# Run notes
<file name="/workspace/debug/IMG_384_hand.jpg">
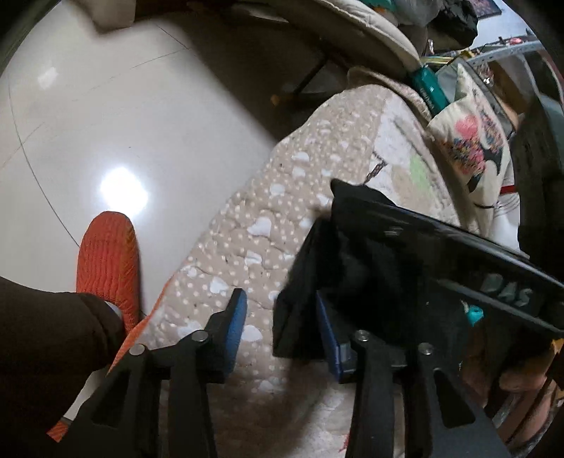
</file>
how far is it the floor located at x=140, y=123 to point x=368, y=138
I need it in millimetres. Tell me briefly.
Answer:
It comes to 497 mm.
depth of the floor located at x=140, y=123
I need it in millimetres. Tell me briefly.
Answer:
I'd say 389 mm.
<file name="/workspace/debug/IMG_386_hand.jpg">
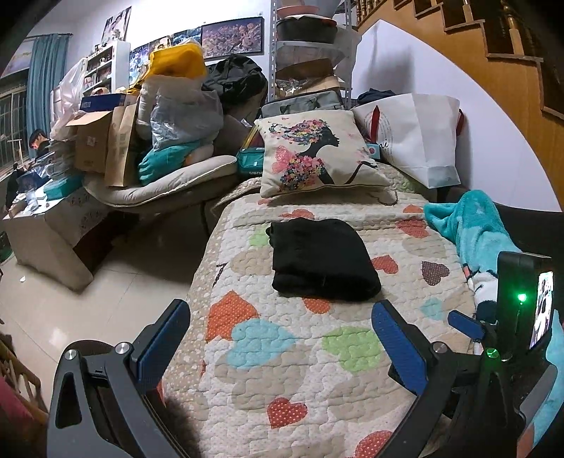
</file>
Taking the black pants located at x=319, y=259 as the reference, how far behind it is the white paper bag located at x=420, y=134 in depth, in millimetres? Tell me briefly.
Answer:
About 197 mm further away.
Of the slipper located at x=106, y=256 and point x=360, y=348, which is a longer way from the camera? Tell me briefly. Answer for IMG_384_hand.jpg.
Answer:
Farther: the slipper located at x=106, y=256
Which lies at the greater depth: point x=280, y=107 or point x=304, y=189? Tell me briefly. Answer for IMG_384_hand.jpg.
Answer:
Point x=280, y=107.
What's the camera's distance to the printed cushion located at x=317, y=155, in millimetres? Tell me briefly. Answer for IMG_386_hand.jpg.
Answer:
Roughly 575 mm from the viewpoint.
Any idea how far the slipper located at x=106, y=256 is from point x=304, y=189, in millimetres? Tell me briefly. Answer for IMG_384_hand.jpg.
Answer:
About 320 mm apart.
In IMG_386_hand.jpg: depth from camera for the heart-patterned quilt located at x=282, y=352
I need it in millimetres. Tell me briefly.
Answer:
About 265 mm.
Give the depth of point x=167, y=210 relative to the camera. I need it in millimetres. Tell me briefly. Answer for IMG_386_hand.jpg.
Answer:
682 mm from the camera.
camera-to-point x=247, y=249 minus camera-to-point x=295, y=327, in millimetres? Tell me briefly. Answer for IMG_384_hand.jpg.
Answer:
Just about 31 mm.
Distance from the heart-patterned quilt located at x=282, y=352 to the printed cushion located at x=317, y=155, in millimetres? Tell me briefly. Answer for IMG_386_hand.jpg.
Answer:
505 mm
